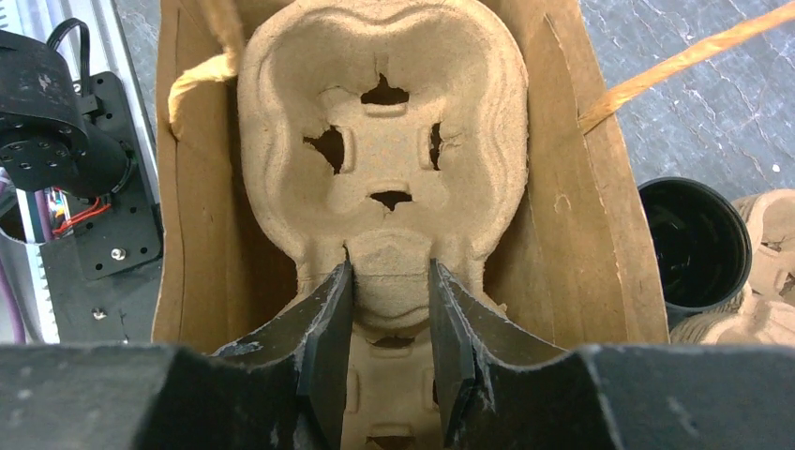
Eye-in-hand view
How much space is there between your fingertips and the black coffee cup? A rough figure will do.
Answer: Distance from the claw tips to the black coffee cup is estimated at 260mm.
